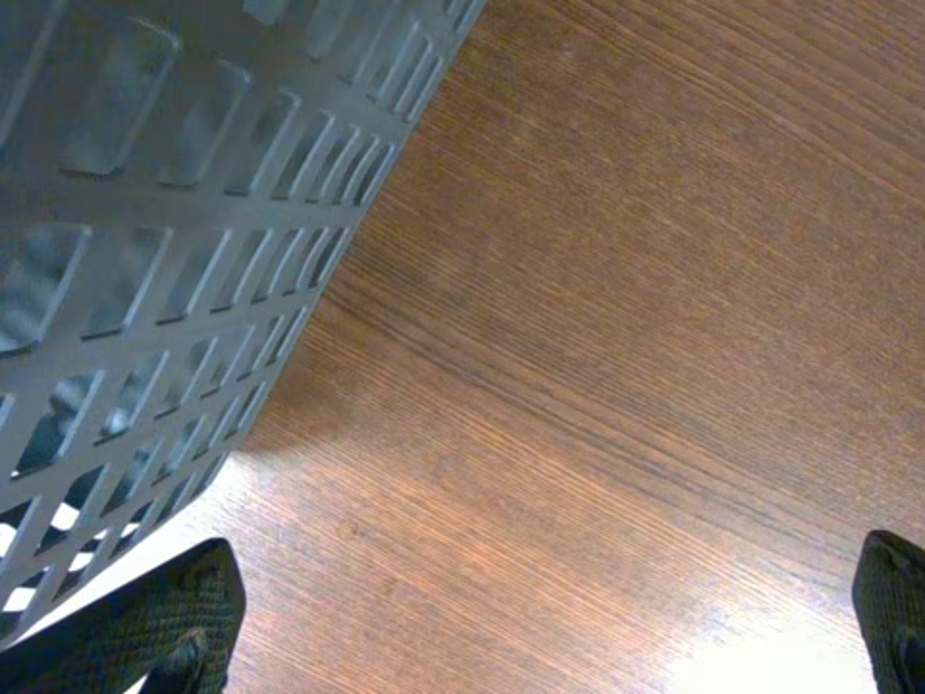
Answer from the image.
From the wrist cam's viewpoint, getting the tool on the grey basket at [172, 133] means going up.
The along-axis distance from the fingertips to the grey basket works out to 5.1 cm.
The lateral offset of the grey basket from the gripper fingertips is 7.0 cm left.
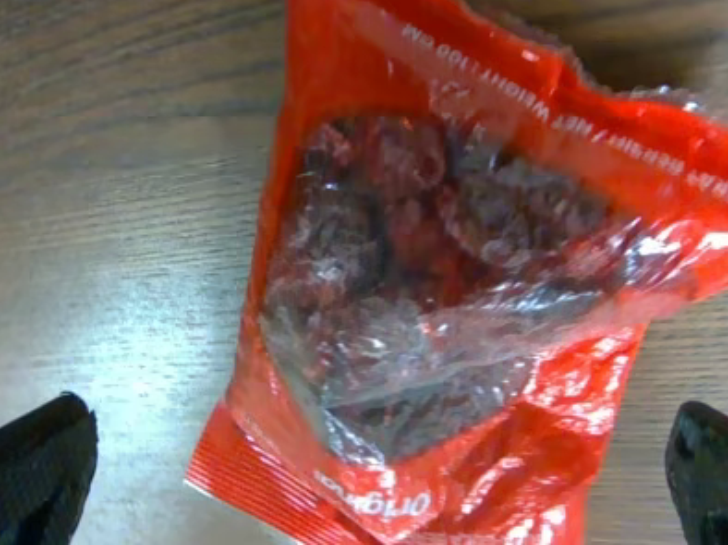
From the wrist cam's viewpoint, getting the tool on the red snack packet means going up.
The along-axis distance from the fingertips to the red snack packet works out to 2.1 cm.
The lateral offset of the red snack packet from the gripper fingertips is 2.2 cm right.
